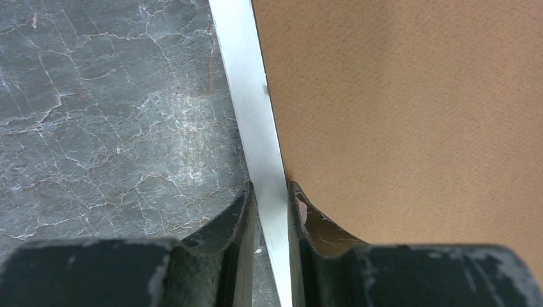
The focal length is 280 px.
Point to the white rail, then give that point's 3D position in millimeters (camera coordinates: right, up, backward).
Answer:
(256,115), at (-10, 21, -148)

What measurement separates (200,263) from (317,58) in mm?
123

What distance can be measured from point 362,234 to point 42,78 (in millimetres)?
197

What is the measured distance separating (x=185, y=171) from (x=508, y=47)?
191 millimetres

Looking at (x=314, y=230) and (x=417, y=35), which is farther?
(x=417, y=35)

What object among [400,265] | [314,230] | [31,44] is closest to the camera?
[400,265]

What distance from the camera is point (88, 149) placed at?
154 mm

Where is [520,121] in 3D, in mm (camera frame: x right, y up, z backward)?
(143, 19, -160)

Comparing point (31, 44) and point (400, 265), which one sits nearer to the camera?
point (400, 265)

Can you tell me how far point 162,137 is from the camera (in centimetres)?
15.6

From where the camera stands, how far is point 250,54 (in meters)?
0.14

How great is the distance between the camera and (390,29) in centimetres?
13.8

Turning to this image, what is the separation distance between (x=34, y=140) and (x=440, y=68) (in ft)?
0.73

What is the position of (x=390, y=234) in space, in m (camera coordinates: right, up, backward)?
(0.072, -0.051, -0.174)

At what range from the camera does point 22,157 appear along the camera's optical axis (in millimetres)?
151

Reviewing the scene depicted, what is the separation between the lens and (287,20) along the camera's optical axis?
0.13 metres

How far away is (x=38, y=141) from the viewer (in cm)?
14.9

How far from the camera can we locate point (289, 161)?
0.16 metres
